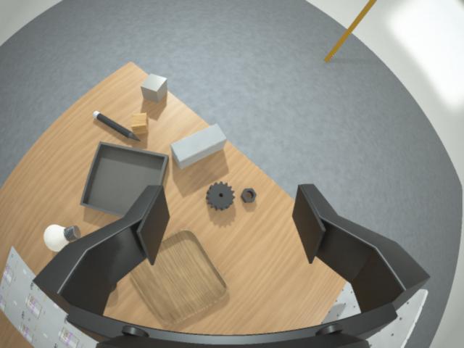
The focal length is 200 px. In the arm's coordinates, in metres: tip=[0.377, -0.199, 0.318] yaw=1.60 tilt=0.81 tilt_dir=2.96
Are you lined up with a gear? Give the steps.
Gear: at (223, 193)
Where the gripper would land if lowered straight down: (199, 225)
Offset right in the picture ~ 0.041 m
Offset up in the picture ~ 0.057 m
Picture right, in the arm's axes = (cos(yaw), sin(yaw)) = (cos(1.60), sin(1.60)) = (-0.029, 1.000)
Picture up, in the arm's axes = (-sin(yaw), cos(yaw)) = (-1.000, -0.029)
Move = offset right * picture right + offset up * picture up = 0.041 * (-0.029, 1.000) + 0.057 * (-1.000, -0.029) = (-0.058, 0.039) m
Target = tip + move = (0.377, -0.199) + (-0.058, 0.039) = (0.319, -0.160) m
Length of the move = sqrt((-0.058)**2 + 0.039**2) = 0.070 m
Lined up (within 0.02 m)? 0.070 >= 0.02, so no
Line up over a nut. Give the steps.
Nut: at (251, 192)
Where the gripper would land if lowered straight down: (199, 225)
Offset right in the picture ~ 0.098 m
Offset up in the picture ~ 0.063 m
Picture right, in the arm's axes = (cos(yaw), sin(yaw)) = (cos(1.60), sin(1.60)) = (-0.029, 1.000)
Picture up, in the arm's axes = (-sin(yaw), cos(yaw)) = (-1.000, -0.029)
Move = offset right * picture right + offset up * picture up = 0.098 * (-0.029, 1.000) + 0.063 * (-1.000, -0.029) = (-0.066, 0.096) m
Target = tip + move = (0.377, -0.199) + (-0.066, 0.096) = (0.311, -0.103) m
Length of the move = sqrt((-0.066)**2 + 0.096**2) = 0.116 m
Lined up to begin with (within 0.02 m)? 0.116 >= 0.02, so no
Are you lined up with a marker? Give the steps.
Marker: at (114, 125)
Where the gripper would land if lowered straight down: (199, 225)
Offset right in the picture ~ -0.188 m
Offset up in the picture ~ 0.188 m
Picture right, in the arm's axes = (cos(yaw), sin(yaw)) = (cos(1.60), sin(1.60)) = (-0.029, 1.000)
Picture up, in the arm's axes = (-sin(yaw), cos(yaw)) = (-1.000, -0.029)
Move = offset right * picture right + offset up * picture up = -0.188 * (-0.029, 1.000) + 0.188 * (-1.000, -0.029) = (-0.183, -0.193) m
Target = tip + move = (0.377, -0.199) + (-0.183, -0.193) = (0.194, -0.392) m
Length of the move = sqrt((-0.183)**2 + (-0.193)**2) = 0.266 m
Lined up (within 0.02 m)? 0.266 >= 0.02, so no
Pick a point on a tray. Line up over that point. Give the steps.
Tray: at (180, 278)
Where the gripper would land if lowered straight down: (199, 225)
Offset right in the picture ~ -0.036 m
Offset up in the picture ~ -0.100 m
Picture right, in the arm's axes = (cos(yaw), sin(yaw)) = (cos(1.60), sin(1.60)) = (-0.029, 1.000)
Picture up, in the arm's axes = (-sin(yaw), cos(yaw)) = (-1.000, -0.029)
Move = offset right * picture right + offset up * picture up = -0.036 * (-0.029, 1.000) + (-0.100) * (-1.000, -0.029) = (0.101, -0.033) m
Target = tip + move = (0.377, -0.199) + (0.101, -0.033) = (0.478, -0.232) m
Length of the move = sqrt(0.101**2 + (-0.033)**2) = 0.106 m
Lined up to begin with (within 0.02 m)? 0.106 >= 0.02, so no
